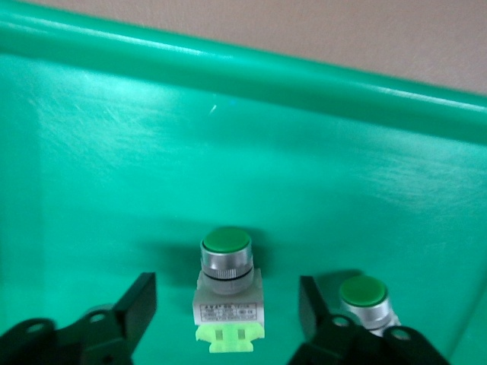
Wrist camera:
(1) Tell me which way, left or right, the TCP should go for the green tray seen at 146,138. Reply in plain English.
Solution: Aligning the TCP with the green tray seen at 146,138 requires a shift to the left.
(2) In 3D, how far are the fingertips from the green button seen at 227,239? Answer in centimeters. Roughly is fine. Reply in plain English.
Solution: Distance from the fingertips to the green button seen at 227,239: 3 centimetres.
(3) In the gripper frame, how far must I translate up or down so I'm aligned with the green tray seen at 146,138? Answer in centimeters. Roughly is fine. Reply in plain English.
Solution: In the eye-in-hand camera, the up/down gap between the gripper's aim and the green tray seen at 146,138 is 9 centimetres up.
